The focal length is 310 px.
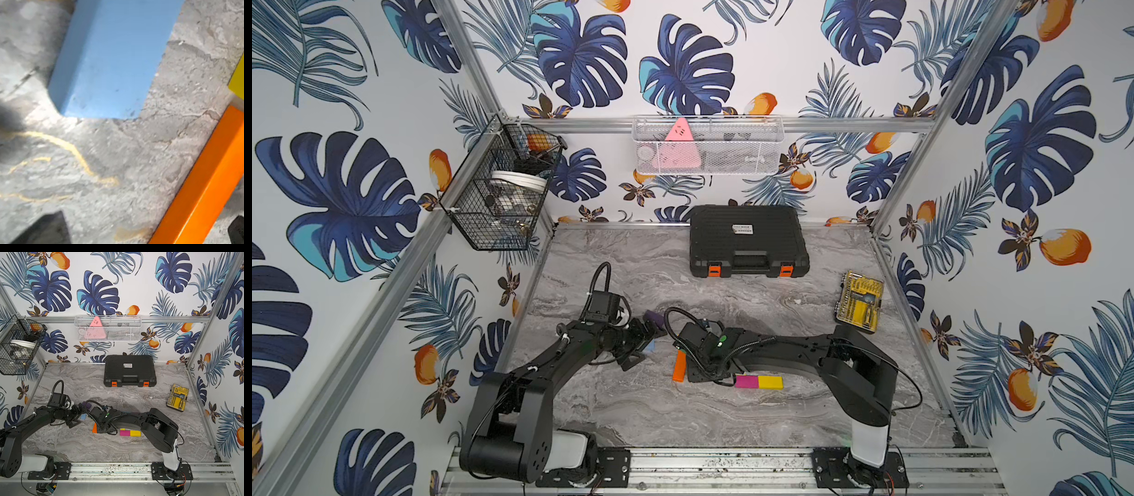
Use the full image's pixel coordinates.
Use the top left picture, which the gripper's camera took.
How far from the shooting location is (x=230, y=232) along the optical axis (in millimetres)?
225

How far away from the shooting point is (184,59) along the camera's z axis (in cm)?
13.4

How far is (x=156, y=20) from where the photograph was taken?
0.101 m

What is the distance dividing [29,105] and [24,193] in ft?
0.111

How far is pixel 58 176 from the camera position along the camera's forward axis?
136 millimetres

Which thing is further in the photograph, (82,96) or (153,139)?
(153,139)

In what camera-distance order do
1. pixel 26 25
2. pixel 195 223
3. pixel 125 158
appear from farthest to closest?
1. pixel 195 223
2. pixel 125 158
3. pixel 26 25

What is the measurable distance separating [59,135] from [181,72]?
53 millimetres

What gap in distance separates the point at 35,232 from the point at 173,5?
0.072m

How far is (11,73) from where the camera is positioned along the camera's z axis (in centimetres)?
10.6

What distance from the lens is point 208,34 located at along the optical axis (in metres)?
0.133

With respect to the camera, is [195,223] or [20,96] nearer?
[20,96]

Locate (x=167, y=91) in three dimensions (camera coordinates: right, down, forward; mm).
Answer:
(20, -13, 139)

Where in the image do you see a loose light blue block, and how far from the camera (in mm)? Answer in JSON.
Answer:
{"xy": [123, 14], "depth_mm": 94}

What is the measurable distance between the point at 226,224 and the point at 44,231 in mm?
170

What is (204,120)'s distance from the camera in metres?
0.162

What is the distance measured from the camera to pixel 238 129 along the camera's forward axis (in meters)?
0.158

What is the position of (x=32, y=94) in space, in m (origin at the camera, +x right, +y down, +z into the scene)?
(-0.027, -0.009, 0.113)
